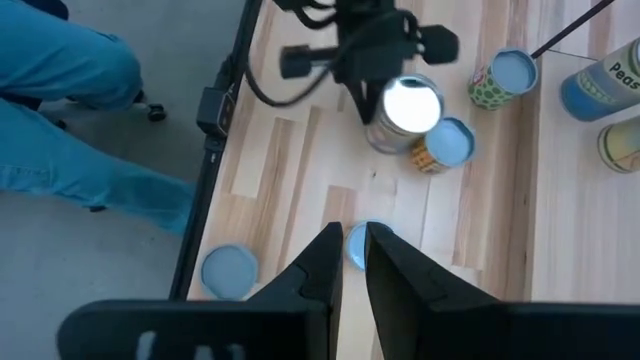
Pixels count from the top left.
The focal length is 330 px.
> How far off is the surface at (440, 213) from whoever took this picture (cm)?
43.3
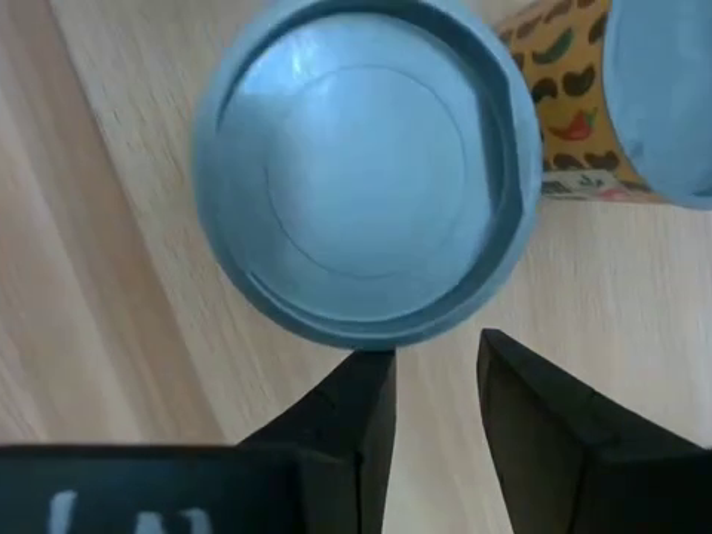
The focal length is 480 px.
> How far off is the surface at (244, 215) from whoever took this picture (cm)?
8.7
